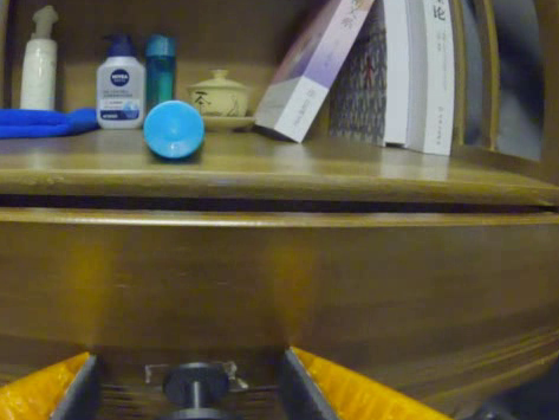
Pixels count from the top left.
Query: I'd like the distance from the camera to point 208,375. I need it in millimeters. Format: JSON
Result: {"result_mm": 135}
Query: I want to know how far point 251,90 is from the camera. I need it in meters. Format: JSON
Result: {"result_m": 0.486}
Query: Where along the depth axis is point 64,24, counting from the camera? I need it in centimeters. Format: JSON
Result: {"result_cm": 39.6}
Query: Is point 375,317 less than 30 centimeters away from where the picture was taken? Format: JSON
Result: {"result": true}
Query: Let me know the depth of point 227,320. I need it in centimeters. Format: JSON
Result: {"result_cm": 13.9}
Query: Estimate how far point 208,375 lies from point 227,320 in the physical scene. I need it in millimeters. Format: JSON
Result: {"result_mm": 28}
